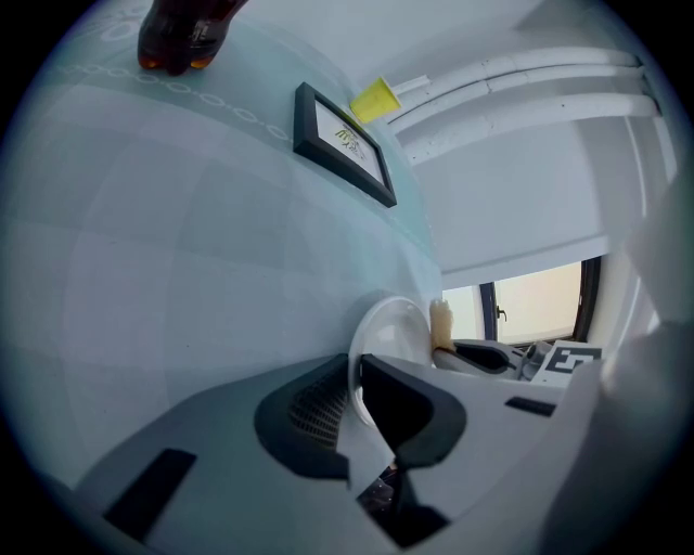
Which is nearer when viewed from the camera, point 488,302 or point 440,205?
point 440,205

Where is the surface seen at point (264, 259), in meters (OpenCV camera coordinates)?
(-0.043, -0.009, 0.079)

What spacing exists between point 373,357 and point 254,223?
0.10 meters

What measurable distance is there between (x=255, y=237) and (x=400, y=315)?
136 millimetres

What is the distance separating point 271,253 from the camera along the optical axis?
0.08 m

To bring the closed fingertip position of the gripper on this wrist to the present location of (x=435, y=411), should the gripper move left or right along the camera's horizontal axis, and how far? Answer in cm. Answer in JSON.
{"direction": "right", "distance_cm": 2.3}

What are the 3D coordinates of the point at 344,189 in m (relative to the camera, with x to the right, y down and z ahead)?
(-0.004, -0.085, 0.145)

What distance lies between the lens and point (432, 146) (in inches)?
16.42

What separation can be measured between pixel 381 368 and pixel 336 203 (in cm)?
12.7

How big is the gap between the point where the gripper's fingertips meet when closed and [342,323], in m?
0.02

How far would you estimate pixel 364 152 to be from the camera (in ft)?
0.59

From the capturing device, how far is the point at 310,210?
109mm

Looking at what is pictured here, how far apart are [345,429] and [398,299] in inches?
4.60

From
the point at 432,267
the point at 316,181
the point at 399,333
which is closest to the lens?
the point at 316,181

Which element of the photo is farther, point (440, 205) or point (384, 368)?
point (440, 205)

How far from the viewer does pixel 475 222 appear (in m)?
0.60

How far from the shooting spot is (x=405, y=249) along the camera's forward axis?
236 mm

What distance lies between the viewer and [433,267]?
0.37 m

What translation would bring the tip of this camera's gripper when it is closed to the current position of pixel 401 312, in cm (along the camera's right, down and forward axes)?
(4.3, -2.0, 4.1)

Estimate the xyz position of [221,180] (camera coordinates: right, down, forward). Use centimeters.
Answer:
(-6.5, -5.0, 6.5)

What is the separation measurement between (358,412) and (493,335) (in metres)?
1.53

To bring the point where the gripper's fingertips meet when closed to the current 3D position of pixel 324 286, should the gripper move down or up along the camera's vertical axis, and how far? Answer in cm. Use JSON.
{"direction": "up", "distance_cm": 4.7}

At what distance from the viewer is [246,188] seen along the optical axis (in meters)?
0.07

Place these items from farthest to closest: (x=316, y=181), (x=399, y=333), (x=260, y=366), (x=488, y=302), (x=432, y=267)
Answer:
(x=488, y=302) > (x=432, y=267) > (x=399, y=333) > (x=316, y=181) > (x=260, y=366)

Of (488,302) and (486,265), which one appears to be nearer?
(486,265)

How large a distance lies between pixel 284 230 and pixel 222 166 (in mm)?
51

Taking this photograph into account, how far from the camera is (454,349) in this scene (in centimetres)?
18.3
